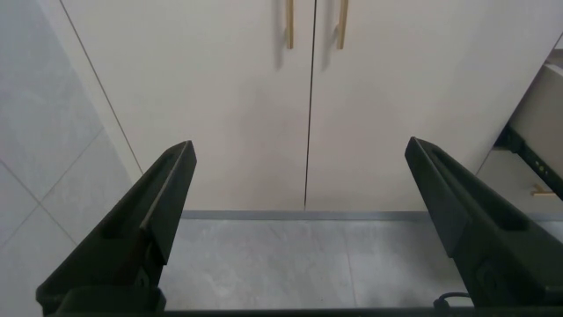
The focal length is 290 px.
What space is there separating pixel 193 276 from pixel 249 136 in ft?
1.495

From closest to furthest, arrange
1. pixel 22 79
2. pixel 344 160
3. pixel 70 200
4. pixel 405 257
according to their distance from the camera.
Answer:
pixel 22 79 → pixel 70 200 → pixel 344 160 → pixel 405 257

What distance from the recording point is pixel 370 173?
72.6cm

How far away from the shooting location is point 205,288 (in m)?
0.784

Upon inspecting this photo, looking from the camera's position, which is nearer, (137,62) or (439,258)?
(137,62)

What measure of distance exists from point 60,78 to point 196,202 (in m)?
0.426

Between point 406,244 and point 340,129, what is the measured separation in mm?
474

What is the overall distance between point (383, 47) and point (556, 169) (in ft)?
1.274

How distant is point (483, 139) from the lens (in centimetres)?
63.9

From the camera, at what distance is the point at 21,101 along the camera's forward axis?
1.360 ft

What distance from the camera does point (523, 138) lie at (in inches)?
22.91

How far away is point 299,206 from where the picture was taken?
81.9 cm

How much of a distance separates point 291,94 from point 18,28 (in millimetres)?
434

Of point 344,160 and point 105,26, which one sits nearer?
point 105,26

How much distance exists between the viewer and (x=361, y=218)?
92.4 centimetres

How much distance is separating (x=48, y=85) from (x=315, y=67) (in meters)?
0.449

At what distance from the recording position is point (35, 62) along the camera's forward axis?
44.0 centimetres

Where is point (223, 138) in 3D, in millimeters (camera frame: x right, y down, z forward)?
(-125, -48, 642)

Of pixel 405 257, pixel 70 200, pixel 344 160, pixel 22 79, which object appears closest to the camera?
pixel 22 79

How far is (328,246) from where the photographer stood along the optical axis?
34.25 inches

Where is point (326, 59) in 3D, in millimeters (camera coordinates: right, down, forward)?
(85, -182, 519)

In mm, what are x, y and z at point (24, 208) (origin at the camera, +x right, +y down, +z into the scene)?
(-375, 71, 417)

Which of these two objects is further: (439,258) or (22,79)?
(439,258)
